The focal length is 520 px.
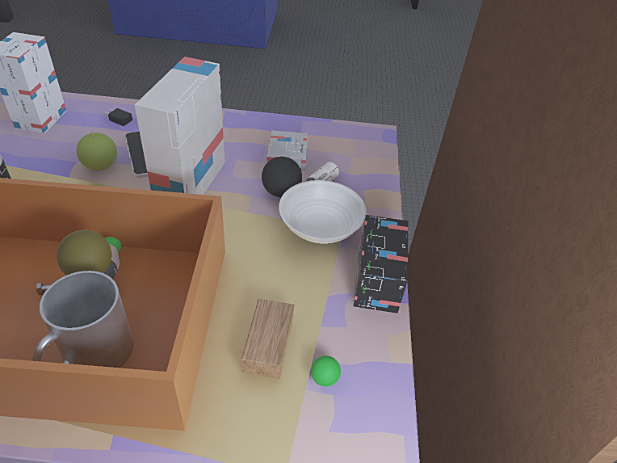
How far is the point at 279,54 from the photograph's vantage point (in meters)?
2.762

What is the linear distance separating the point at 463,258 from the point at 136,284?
21.56 inches

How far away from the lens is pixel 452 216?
1.019 meters

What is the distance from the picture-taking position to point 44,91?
3.362 feet

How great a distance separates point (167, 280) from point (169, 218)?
0.312ft

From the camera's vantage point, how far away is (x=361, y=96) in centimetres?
250.9

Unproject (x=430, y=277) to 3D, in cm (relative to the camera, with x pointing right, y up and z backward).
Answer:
(26.9, -10.2, -115.6)

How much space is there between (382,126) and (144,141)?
545mm

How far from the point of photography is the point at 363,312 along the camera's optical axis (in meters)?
0.785

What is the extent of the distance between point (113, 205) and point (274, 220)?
0.878 ft

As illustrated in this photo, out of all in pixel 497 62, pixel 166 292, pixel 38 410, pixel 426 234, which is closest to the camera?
pixel 38 410

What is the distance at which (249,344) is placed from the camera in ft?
2.268

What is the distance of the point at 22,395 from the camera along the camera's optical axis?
59.5 centimetres

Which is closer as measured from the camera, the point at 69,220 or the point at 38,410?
the point at 38,410

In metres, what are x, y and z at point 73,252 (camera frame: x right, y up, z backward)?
(-0.308, -0.027, -0.681)

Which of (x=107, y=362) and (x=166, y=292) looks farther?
(x=166, y=292)

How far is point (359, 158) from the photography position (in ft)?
3.470
